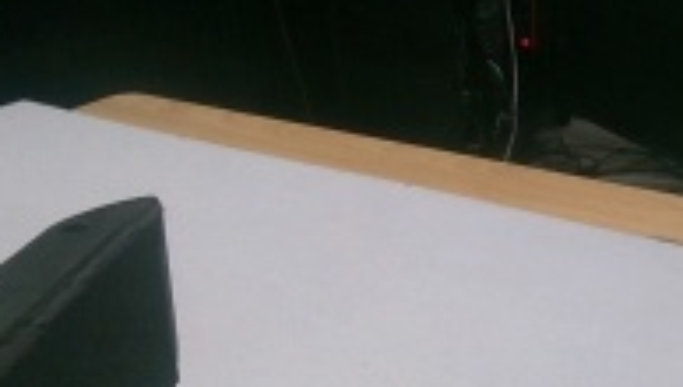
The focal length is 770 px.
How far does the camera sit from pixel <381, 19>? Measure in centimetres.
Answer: Roughly 163cm.
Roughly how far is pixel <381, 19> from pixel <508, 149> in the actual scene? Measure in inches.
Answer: Roughly 25in.
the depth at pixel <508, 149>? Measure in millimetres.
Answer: Roughly 2079mm.
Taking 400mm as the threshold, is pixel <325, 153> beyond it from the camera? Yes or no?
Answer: Yes.
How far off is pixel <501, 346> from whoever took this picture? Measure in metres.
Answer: Roughly 0.33m.
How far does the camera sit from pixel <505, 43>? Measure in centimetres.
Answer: Roughly 203cm.
